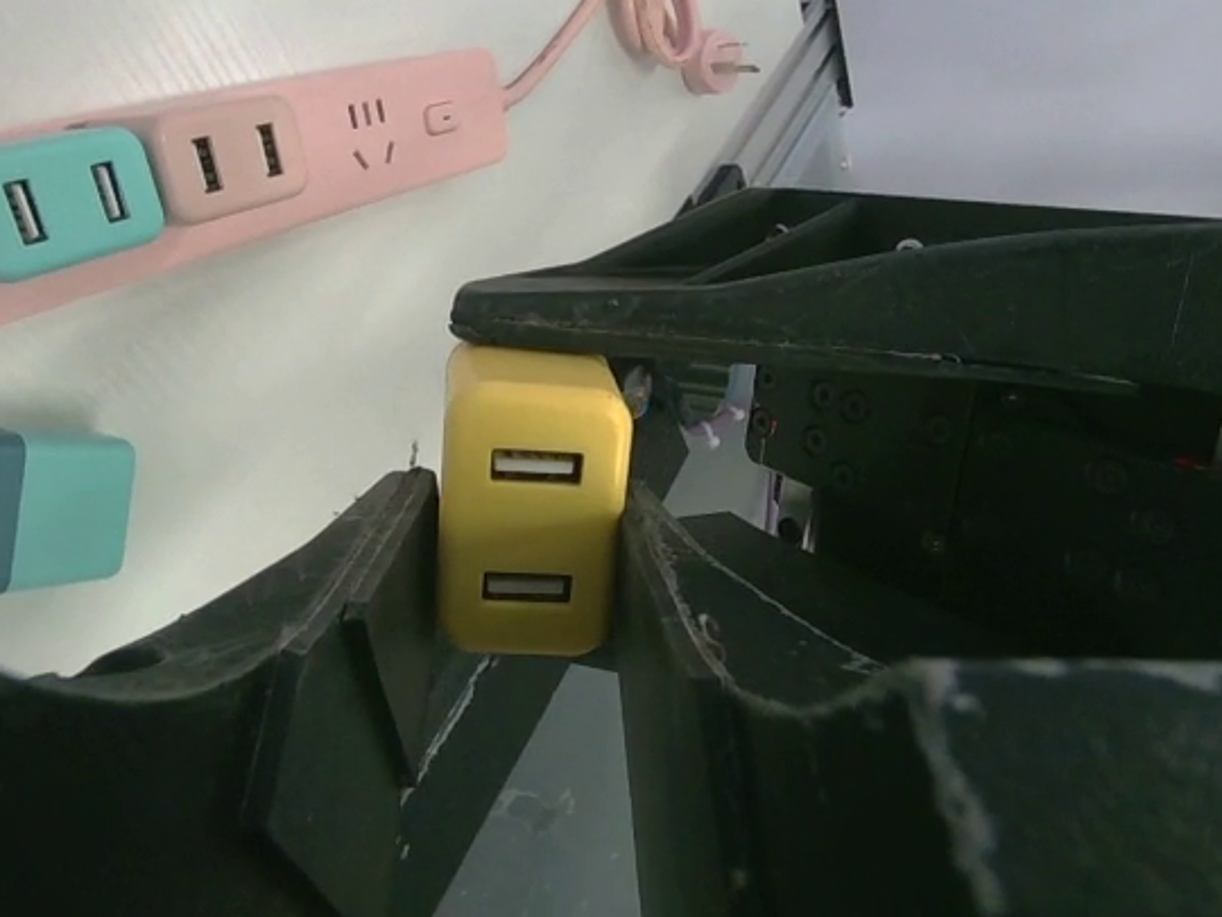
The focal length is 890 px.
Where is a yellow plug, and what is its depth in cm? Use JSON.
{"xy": [539, 426], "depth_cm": 12.0}
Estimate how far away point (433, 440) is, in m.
0.384
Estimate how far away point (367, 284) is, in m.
0.344
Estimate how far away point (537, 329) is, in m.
0.136
